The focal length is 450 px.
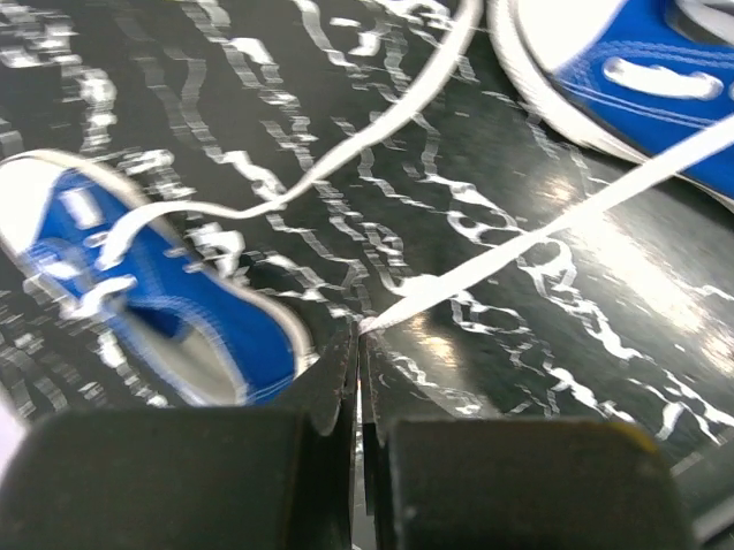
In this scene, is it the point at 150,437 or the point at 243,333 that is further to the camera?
the point at 243,333

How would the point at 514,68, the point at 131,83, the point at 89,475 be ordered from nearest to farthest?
the point at 89,475 < the point at 514,68 < the point at 131,83

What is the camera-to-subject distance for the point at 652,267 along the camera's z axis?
0.245 m

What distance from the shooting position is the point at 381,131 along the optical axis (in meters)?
0.275

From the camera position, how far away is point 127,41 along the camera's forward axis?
31.6cm

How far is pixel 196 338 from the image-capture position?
27.4cm

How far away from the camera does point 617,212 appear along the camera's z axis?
247 mm

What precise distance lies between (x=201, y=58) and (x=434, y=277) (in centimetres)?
21.5

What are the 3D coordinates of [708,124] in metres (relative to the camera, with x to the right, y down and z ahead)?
(0.145, -0.064, 0.189)

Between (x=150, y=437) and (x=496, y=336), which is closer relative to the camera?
(x=150, y=437)

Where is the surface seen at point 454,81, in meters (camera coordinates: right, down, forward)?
(0.051, -0.114, 0.263)

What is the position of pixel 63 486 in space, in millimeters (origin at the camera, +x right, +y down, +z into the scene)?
(-21, 15, 31)

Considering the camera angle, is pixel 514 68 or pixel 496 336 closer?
pixel 514 68

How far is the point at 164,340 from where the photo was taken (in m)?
0.268

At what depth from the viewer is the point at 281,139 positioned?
0.292 metres

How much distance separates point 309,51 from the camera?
284mm

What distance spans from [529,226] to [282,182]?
0.156m

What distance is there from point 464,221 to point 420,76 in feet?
0.297

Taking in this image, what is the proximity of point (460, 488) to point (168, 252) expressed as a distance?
271mm

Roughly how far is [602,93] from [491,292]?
0.386 feet

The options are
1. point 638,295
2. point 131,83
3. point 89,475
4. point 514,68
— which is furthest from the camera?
point 131,83

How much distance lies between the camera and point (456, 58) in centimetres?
25.9

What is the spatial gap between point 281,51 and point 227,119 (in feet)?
0.186
